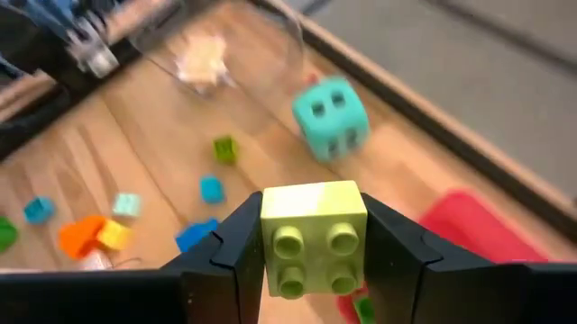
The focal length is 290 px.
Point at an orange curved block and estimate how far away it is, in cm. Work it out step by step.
Pixel: (78, 233)
Edge pixels: (60, 247), (99, 231)
Size in pixels = sqrt((99 - 60)^2 + (247 - 231)^2) = 42 px
Physical size: about 6.0 cm
Distance = focal length * physical size / size in pixels = 290 * 6.0 / 42 = 41.4 cm
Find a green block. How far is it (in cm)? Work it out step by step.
Pixel: (225, 144)
Edge pixels: (225, 136), (225, 163)
Size in pixels = 163 - 136 = 27 px
Physical size: about 4.2 cm
Distance = focal length * physical size / size in pixels = 290 * 4.2 / 27 = 45.1 cm
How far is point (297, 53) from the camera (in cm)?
52.0
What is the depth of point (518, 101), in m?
1.281
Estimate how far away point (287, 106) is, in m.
0.479
